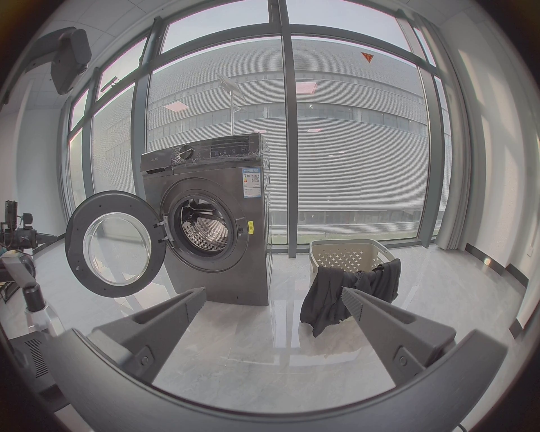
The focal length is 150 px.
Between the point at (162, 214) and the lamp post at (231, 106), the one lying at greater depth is the lamp post at (231, 106).
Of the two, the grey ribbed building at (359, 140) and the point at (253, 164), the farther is the grey ribbed building at (359, 140).
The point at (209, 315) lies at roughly 65.6 centimetres from the camera.
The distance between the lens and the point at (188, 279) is 70.0 centimetres.
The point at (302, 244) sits 131.7 centimetres from the camera.
